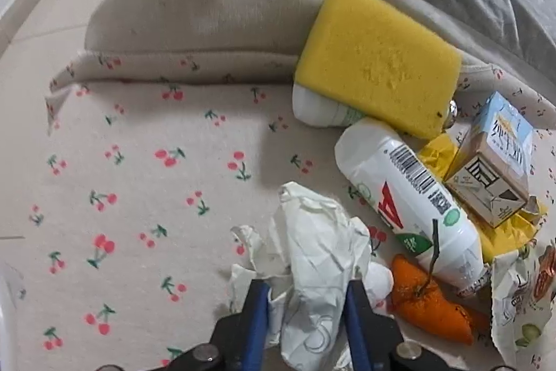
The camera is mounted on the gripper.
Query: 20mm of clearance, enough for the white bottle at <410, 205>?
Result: No.
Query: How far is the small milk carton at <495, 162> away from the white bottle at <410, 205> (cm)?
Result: Looks like 6cm.
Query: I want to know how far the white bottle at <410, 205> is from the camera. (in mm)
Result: Depth: 162mm.
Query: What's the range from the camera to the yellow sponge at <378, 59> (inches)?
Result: Its depth is about 6in.
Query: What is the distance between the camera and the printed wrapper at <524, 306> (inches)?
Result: Depth: 7in.
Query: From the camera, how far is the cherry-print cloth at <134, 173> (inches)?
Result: That's 6in.
